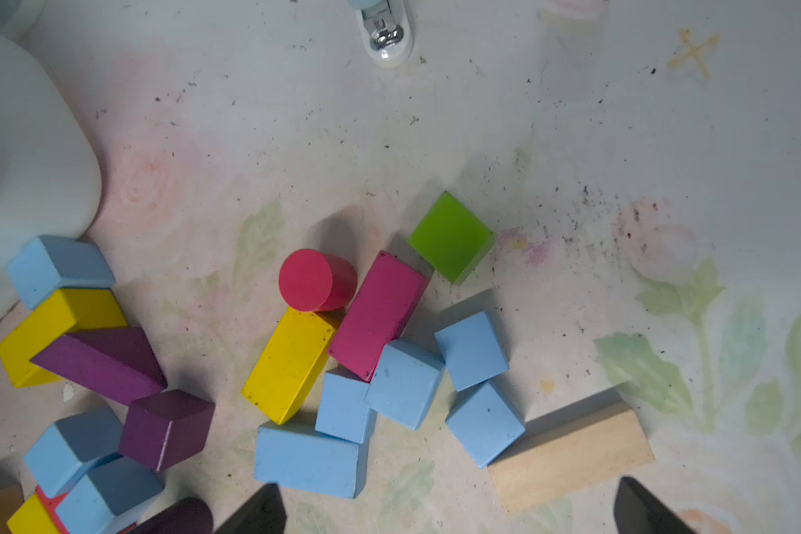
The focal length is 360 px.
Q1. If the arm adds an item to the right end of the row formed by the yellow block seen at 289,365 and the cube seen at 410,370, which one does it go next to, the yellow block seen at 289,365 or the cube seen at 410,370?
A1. the cube

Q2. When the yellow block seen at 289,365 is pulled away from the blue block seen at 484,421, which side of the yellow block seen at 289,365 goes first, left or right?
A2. left

